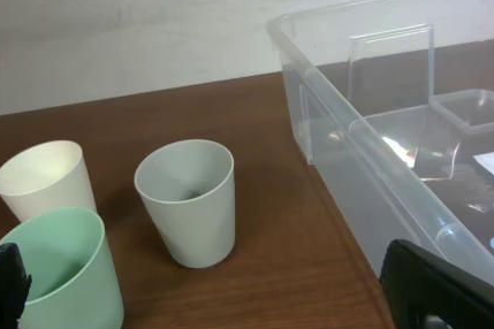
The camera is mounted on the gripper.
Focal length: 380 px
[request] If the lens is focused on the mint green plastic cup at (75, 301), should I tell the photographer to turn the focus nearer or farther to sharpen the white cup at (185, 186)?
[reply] farther
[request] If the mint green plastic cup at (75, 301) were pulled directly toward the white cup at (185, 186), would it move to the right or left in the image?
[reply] right
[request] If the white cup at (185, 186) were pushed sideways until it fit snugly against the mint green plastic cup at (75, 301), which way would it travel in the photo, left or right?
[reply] left
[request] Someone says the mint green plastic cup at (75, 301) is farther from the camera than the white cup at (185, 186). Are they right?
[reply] no
